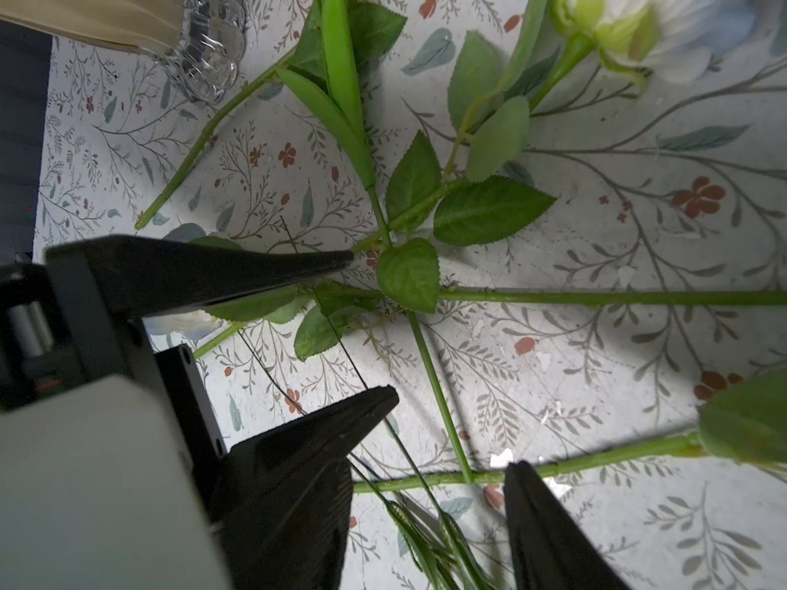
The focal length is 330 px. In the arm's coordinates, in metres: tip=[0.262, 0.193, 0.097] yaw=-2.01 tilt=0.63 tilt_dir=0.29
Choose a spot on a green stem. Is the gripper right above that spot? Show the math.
Green stem: at (266, 76)
Where the gripper would land: (507, 390)
Gap right in the image ≈ -0.169 m
Gap up in the image ≈ 0.190 m
Image right, in the arm's axes = (cos(yaw), sin(yaw)) = (cos(-2.01), sin(-2.01)) = (-0.425, -0.905)
Image up, in the arm's axes = (-sin(yaw), cos(yaw)) = (0.905, -0.425)
Move = gap right * image right + gap up * image up = -0.169 * (-0.425, -0.905) + 0.190 * (0.905, -0.425) = (0.244, 0.072) m
Target = tip + move = (0.262, 0.193) + (0.244, 0.072) = (0.506, 0.265) m
Distance to move = sqrt(0.244^2 + 0.072^2) = 0.254 m
Lined up (within 0.02 m)? 0.254 >= 0.02, so no
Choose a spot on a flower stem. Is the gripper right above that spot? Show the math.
Flower stem: at (414, 322)
Where the gripper would land: (507, 390)
Gap right in the image ≈ -0.053 m
Gap up in the image ≈ 0.031 m
Image right, in the arm's axes = (cos(yaw), sin(yaw)) = (cos(-2.01), sin(-2.01)) = (-0.425, -0.905)
Image up, in the arm's axes = (-sin(yaw), cos(yaw)) = (0.905, -0.425)
Move = gap right * image right + gap up * image up = -0.053 * (-0.425, -0.905) + 0.031 * (0.905, -0.425) = (0.051, 0.035) m
Target = tip + move = (0.262, 0.193) + (0.051, 0.035) = (0.313, 0.228) m
Distance to move = sqrt(0.051^2 + 0.035^2) = 0.062 m
Lined up (within 0.02 m)? 0.062 >= 0.02, so no
